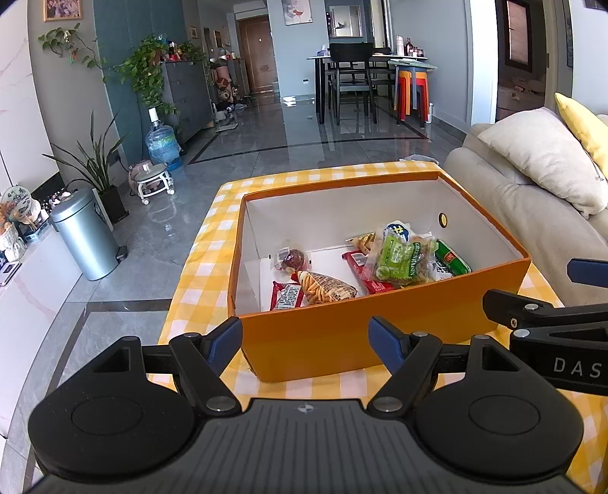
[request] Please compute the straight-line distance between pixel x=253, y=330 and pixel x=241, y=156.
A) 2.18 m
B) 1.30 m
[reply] A) 2.18 m
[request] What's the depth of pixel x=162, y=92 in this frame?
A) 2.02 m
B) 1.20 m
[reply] A) 2.02 m
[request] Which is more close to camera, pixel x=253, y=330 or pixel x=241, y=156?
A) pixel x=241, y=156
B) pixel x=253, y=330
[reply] B) pixel x=253, y=330
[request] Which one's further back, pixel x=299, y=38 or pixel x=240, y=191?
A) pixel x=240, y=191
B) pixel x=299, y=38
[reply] B) pixel x=299, y=38
